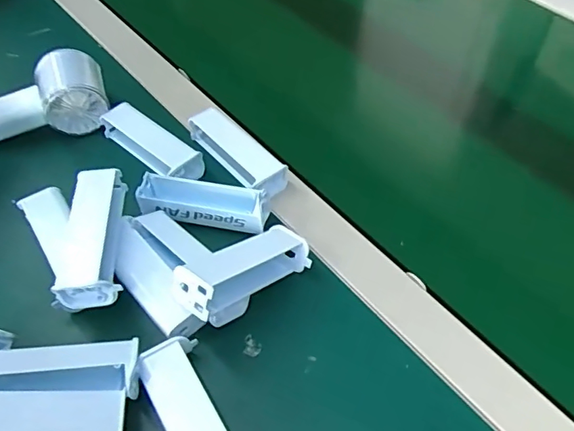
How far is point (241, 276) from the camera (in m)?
0.34
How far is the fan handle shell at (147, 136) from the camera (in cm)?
46.4
